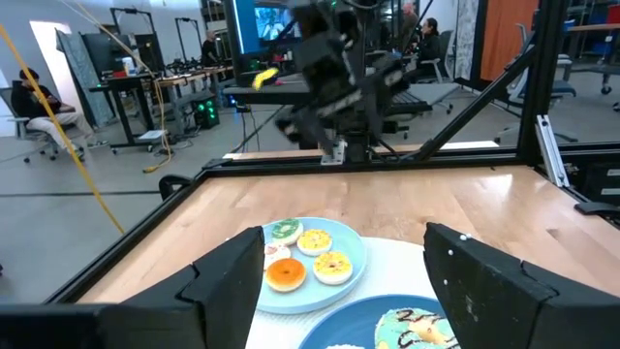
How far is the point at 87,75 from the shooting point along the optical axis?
182.74 inches

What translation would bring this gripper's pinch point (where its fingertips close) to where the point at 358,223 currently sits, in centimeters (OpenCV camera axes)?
(6.7, 5.7, 41.1)

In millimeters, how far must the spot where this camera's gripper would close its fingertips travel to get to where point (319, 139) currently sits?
297

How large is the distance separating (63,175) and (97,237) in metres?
1.855

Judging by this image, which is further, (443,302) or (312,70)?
(312,70)

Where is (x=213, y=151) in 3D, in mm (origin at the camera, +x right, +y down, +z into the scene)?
(-1185, -311, 3760)

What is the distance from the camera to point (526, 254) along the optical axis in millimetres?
411

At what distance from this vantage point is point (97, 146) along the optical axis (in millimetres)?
4490

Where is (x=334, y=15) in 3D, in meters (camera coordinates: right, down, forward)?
(0.029, -0.211, 0.408)

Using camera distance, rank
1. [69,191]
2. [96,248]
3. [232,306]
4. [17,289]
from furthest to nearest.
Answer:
[69,191] → [96,248] → [17,289] → [232,306]

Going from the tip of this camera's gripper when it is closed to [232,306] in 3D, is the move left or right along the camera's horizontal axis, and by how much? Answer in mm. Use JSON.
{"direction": "left", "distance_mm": 29}

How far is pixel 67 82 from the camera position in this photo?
480.5cm

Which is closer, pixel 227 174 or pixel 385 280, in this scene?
pixel 385 280

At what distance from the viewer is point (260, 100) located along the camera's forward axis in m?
1.207

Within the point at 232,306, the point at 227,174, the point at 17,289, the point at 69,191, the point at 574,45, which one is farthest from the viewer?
the point at 574,45

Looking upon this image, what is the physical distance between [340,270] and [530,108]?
1.773ft

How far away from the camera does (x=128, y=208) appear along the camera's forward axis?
255.9 centimetres

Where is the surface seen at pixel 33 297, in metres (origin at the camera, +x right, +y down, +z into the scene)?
(-1.503, 0.643, 1.673)

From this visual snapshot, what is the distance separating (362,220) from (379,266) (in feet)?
0.403

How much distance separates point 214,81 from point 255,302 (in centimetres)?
523.0

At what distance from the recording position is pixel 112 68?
402.2cm

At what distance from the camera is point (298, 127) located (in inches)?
16.37

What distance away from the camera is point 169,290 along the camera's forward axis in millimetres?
63

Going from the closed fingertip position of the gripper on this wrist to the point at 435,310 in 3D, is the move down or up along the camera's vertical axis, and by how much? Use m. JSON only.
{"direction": "down", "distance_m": 0.106}

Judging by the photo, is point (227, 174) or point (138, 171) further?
point (138, 171)

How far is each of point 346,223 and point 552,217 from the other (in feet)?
1.053

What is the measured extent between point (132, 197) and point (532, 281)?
3165 millimetres
